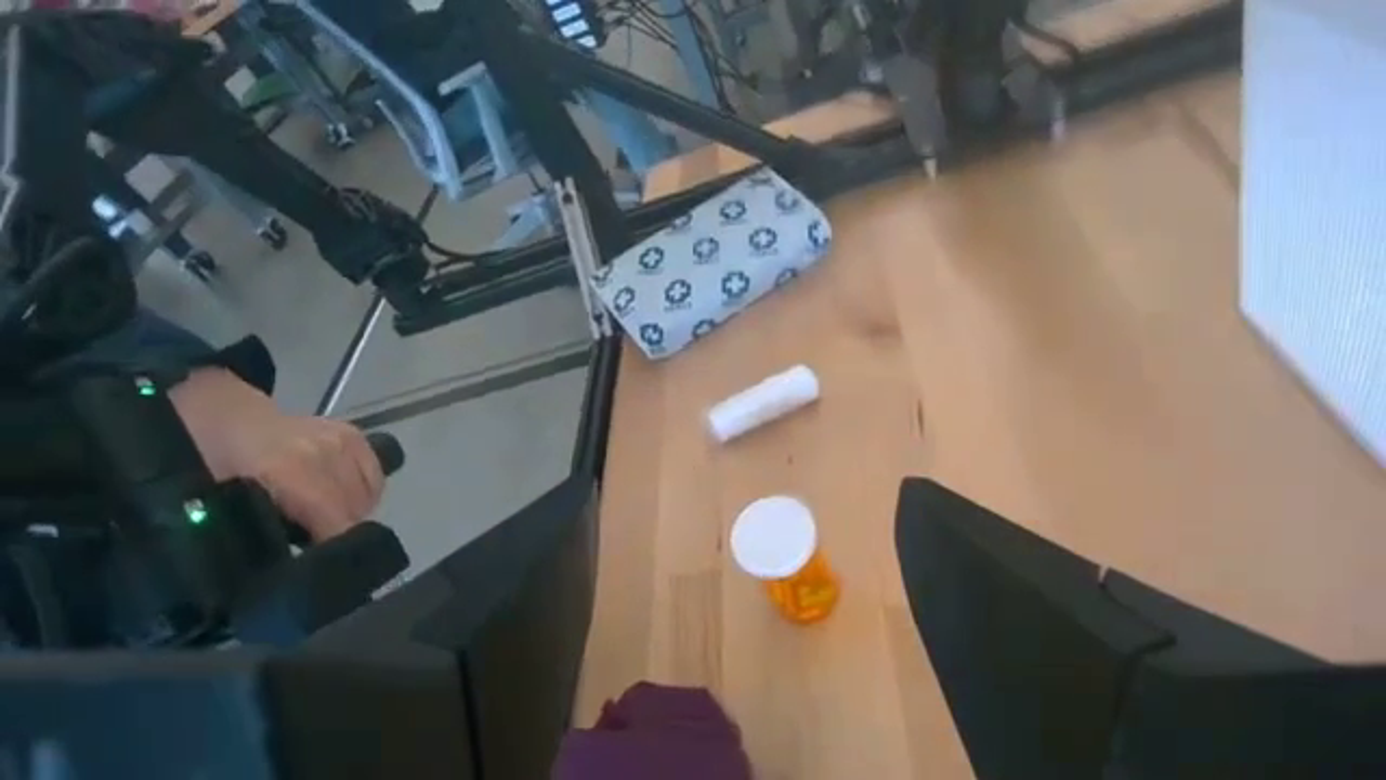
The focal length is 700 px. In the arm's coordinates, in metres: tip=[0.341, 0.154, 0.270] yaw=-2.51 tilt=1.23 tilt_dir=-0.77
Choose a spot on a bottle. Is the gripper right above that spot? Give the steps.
Bottle: pixel (785, 557)
Where the gripper would land: below the picture
Offset right in the picture ~ -0.056 m
Offset up in the picture ~ 0.132 m
Picture right, in the arm's axes = (cos(yaw), sin(yaw)) = (cos(-2.51), sin(-2.51)) = (-0.807, -0.590)
Picture up, in the arm's axes = (-sin(yaw), cos(yaw)) = (0.590, -0.807)
Move = offset right * picture right + offset up * picture up = -0.056 * (-0.807, -0.590) + 0.132 * (0.590, -0.807) = (0.123, -0.073) m
Target = tip + move = (0.341, 0.154) + (0.123, -0.073) = (0.464, 0.081) m
Length of the move = sqrt(0.123**2 + (-0.073)**2) = 0.143 m
Lined up (within 0.02 m)? 0.143 >= 0.02, so no
